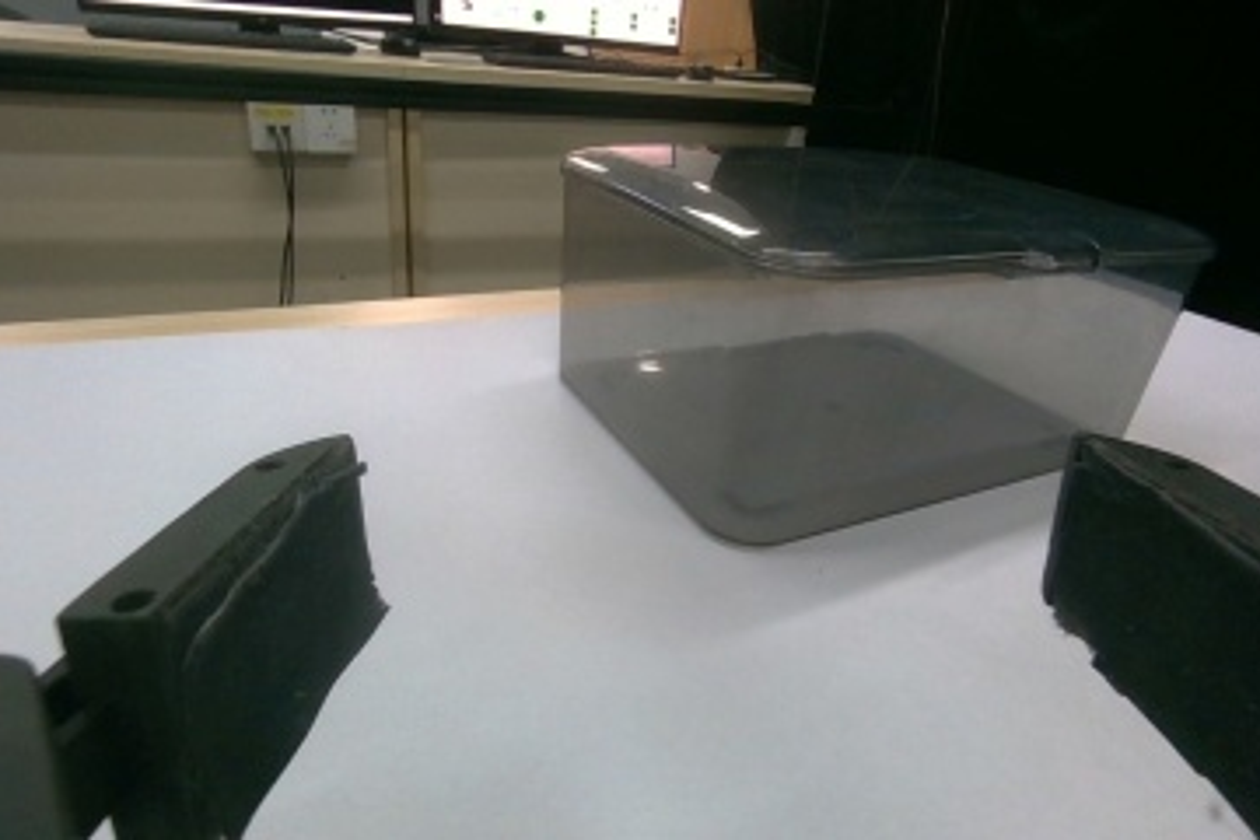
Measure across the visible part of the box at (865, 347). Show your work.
Actual size ≈ 25.5 cm
Opposite edges: (560, 340), (1159, 355)
Size in pixels = sqrt((1159 - 560)^2 + (355 - 340)^2) = 599 px
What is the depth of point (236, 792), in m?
0.07
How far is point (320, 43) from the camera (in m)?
1.45
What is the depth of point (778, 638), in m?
0.22
